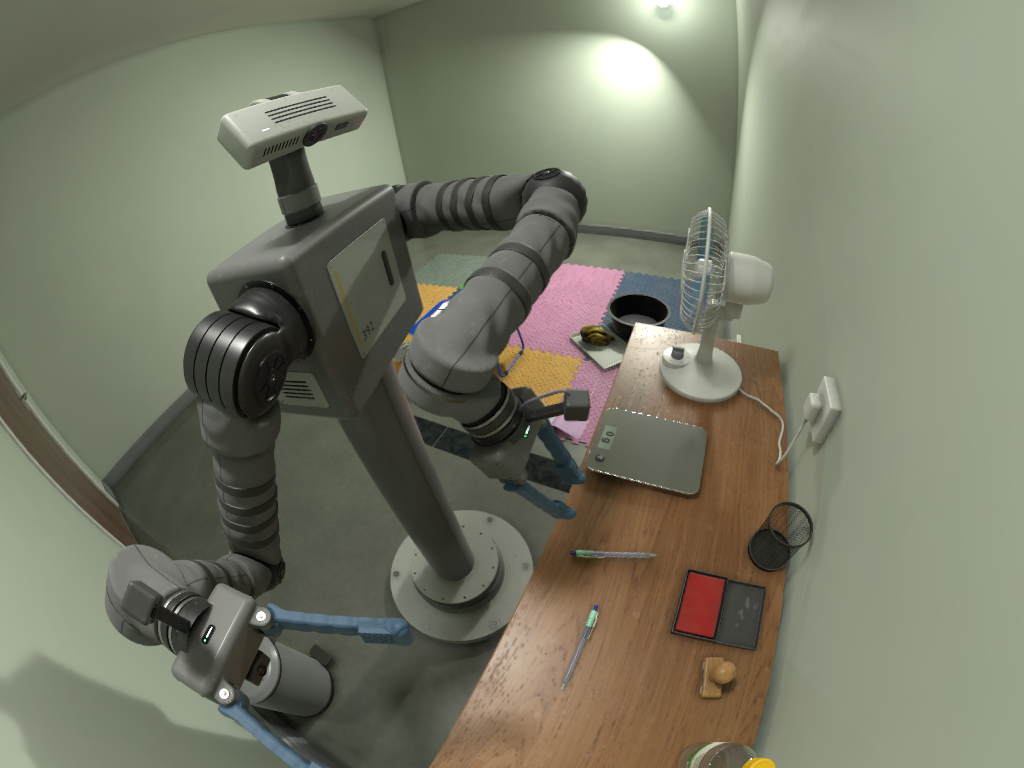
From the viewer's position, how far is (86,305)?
4.942ft

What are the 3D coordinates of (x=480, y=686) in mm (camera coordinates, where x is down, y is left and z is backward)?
(435, 45, -464)

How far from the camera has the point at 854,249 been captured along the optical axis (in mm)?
487

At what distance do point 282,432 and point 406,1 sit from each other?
395.3 centimetres

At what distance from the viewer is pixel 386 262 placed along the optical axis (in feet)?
2.022

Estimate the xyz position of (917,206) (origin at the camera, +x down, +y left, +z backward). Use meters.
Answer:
(-0.217, -0.496, -0.275)

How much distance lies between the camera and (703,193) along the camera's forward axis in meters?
2.952

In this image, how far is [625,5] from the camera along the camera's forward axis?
6.897 ft

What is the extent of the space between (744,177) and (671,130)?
1047 millimetres

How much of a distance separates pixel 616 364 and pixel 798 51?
69.18 inches

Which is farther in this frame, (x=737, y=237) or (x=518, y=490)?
(x=737, y=237)

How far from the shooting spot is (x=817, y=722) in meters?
0.242

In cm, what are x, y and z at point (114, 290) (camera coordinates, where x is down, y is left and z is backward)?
(-62.1, 264.2, -168.5)

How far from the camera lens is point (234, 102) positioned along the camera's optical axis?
80.22 inches

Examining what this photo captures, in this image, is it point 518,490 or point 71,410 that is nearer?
point 518,490

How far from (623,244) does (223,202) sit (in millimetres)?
3421

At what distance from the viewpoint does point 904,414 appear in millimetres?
305

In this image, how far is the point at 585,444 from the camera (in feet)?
5.891

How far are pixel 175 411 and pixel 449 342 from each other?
10.417ft

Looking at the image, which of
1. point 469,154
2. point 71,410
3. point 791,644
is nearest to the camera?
point 791,644

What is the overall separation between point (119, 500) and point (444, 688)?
2.544 m

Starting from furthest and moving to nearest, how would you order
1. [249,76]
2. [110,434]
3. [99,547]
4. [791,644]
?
[249,76] → [110,434] → [99,547] → [791,644]

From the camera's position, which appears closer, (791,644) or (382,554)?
(791,644)
